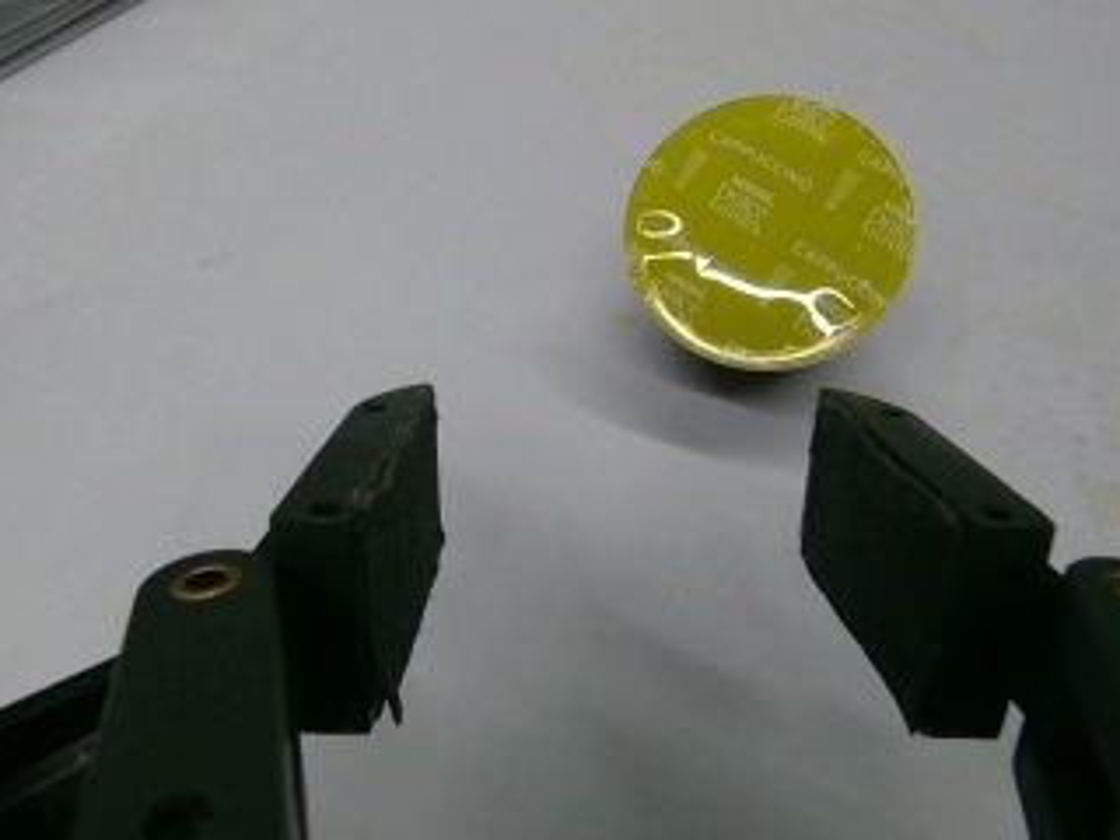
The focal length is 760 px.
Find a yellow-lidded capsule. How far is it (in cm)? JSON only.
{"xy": [771, 225], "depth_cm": 14.1}
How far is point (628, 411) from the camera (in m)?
0.164
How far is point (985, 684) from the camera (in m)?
0.074
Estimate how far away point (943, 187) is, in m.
0.209
